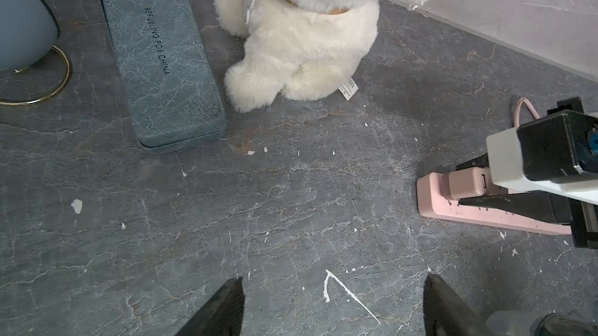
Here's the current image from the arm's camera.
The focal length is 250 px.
<question>Can you tell me whether the gripper should move up or down in the image to get closer to the blue-grey case located at (160, 59)? Return JSON.</question>
<answer>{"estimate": "up"}</answer>
<question>Would the gripper fingertips be able to reach the pink power strip by moving at most 0.31 m in a straight line? Return JSON.</question>
<answer>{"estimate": true}</answer>
<question>Which way along the image's horizontal axis does the blue-grey case located at (160, 59) need to go to meet the pink plug cube located at (468, 183)? Reply with left or right. Return JSON.</question>
<answer>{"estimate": "right"}</answer>
<question>Does a forward translation of 0.087 m carry the gripper's fingertips past the point level with the pink plug cube located at (468, 183)? Return JSON.</question>
<answer>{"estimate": false}</answer>
<question>is the blue-grey case located at (160, 59) down or up from the pink plug cube located at (468, 183) in the frame
Return JSON.</question>
<answer>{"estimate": "up"}</answer>
